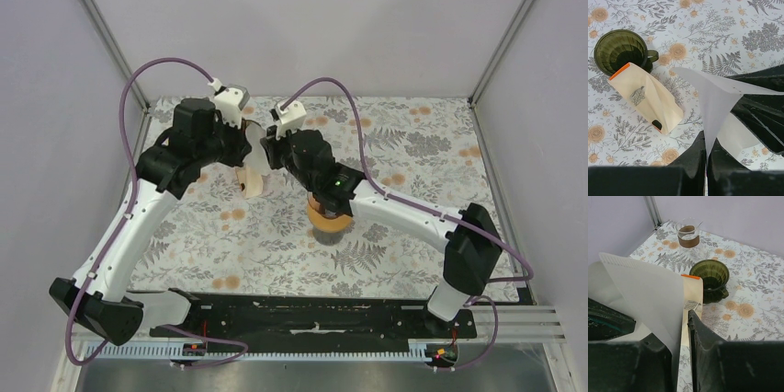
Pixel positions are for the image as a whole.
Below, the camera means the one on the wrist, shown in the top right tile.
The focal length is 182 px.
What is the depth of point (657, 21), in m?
0.474
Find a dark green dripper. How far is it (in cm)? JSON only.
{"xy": [620, 50], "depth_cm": 41.0}
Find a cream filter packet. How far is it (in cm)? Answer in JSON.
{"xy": [646, 97], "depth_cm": 43.5}
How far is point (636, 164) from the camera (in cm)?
41.9
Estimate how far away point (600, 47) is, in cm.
37.2
